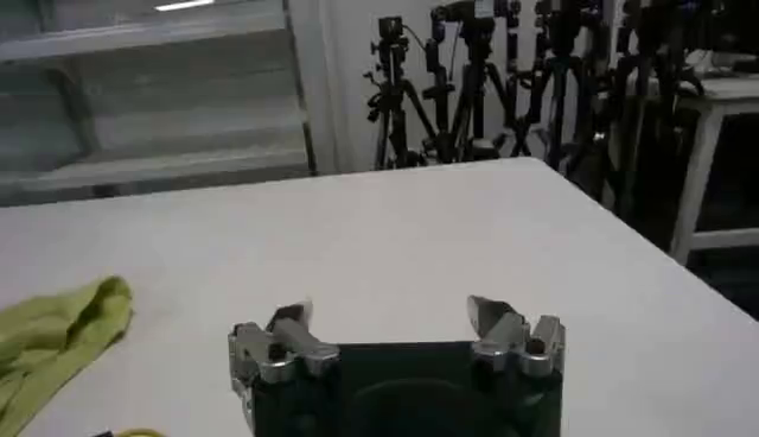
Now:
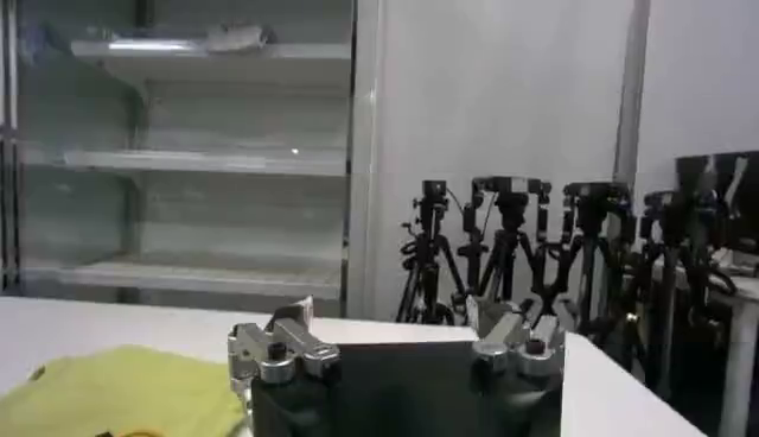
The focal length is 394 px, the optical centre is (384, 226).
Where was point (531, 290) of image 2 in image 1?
[504, 125]
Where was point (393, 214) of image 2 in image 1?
[355, 65]
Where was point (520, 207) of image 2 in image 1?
[486, 35]
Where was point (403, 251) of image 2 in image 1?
[369, 104]
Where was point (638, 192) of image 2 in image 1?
[616, 0]
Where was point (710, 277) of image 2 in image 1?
[681, 83]
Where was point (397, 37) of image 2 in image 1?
out of view
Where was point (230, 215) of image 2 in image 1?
[182, 94]
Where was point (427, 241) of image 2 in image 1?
[390, 88]
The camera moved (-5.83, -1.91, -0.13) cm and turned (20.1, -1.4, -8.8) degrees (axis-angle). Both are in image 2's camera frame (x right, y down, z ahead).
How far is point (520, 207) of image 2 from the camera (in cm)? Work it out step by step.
Same point in image 1: (486, 35)
Lens distortion: small
With the camera's turn undone = (486, 35) rotated by (-20.1, 1.4, 8.8) degrees = (502, 201)
Disparity in x = 502 - 520 = -18 px
Pixels from centre = 502 - 384 = 118 px
Depth = (focal length × move right - pixels from centre × move ahead) / disparity = (394 × (-5.83) - 118 × (-0.13)) / (-18) = (-2297.02 - (-15.34)) / (-18) = -2281.68 / (-18) = 126.8 cm
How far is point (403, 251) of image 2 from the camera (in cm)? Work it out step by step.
Same point in image 1: (369, 104)
Lens distortion: small
With the camera's turn undone = (369, 104) rotated by (-20.1, 1.4, 8.8) degrees = (387, 245)
Disparity in x = 387 - 403 = -16 px
Pixels from centre = 387 - 384 = 3 px
Depth = (focal length × move right - pixels from centre × move ahead) / disparity = (394 × (-5.83) - 3 × (-0.13)) / (-16) = (-2297.02 - (-0.39)) / (-16) = -2296.63 / (-16) = 143.5 cm
